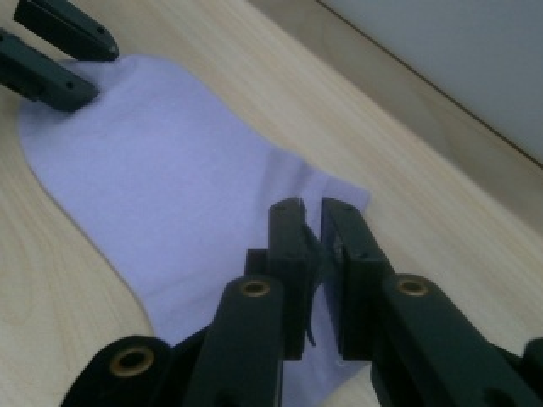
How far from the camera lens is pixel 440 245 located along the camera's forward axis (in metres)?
0.149

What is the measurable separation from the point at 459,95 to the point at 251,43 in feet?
0.353

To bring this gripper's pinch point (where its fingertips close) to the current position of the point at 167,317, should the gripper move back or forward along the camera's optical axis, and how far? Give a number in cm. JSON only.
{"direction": "forward", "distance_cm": 2.2}

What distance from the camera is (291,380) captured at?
11.7 cm

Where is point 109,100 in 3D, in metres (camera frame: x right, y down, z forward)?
(-0.078, -0.049, 0.178)

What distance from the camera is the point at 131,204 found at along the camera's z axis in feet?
0.507

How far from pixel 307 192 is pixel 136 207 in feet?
0.235

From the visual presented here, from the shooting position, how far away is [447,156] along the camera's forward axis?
0.551ft

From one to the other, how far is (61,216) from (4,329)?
1.80 inches

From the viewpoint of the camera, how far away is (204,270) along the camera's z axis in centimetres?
14.3

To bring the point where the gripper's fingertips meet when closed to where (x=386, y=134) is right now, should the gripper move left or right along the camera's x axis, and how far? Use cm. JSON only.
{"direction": "right", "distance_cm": 4.4}

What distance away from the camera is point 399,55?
185 mm

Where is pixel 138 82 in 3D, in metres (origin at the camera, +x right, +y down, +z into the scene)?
(-0.066, -0.060, 0.184)

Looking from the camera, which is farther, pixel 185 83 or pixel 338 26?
pixel 338 26

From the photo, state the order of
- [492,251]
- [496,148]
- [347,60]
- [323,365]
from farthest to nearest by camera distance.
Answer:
[347,60]
[496,148]
[492,251]
[323,365]

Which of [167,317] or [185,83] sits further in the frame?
[185,83]

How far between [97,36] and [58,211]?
8.4cm

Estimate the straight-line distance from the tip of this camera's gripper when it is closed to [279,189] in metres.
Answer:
0.047

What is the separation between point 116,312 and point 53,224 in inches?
1.85

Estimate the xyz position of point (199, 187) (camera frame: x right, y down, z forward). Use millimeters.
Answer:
(-31, -7, 159)

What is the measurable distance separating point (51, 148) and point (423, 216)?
0.166 metres

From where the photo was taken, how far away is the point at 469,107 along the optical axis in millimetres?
172

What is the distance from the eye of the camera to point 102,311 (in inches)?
5.37

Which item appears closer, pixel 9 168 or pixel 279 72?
pixel 9 168

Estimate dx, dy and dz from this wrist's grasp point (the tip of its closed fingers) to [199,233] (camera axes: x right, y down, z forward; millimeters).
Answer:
(-39, 5, 37)

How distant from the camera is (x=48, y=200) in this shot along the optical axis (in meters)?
0.155

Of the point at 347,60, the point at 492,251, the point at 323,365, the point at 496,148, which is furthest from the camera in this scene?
the point at 347,60
